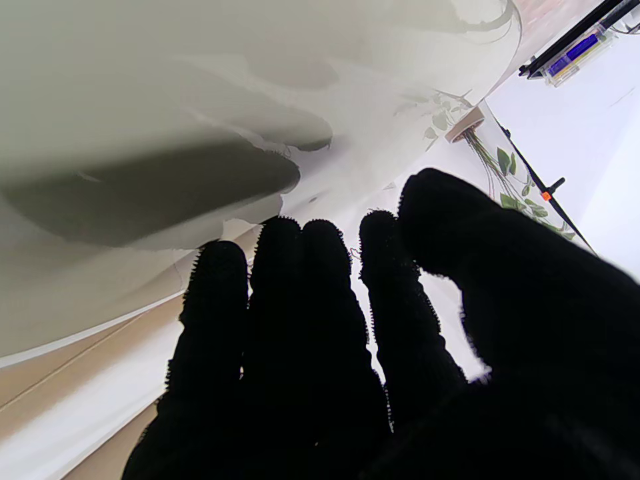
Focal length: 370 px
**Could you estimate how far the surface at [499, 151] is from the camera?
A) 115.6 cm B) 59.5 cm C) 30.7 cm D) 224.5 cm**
A)

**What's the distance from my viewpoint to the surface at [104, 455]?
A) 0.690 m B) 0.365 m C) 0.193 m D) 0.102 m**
B)

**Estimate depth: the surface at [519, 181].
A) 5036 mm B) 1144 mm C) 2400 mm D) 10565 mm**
B)

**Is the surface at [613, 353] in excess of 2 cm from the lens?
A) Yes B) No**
A)

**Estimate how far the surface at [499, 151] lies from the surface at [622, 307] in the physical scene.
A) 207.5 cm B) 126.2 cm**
B)

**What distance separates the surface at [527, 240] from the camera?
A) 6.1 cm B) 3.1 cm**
A)

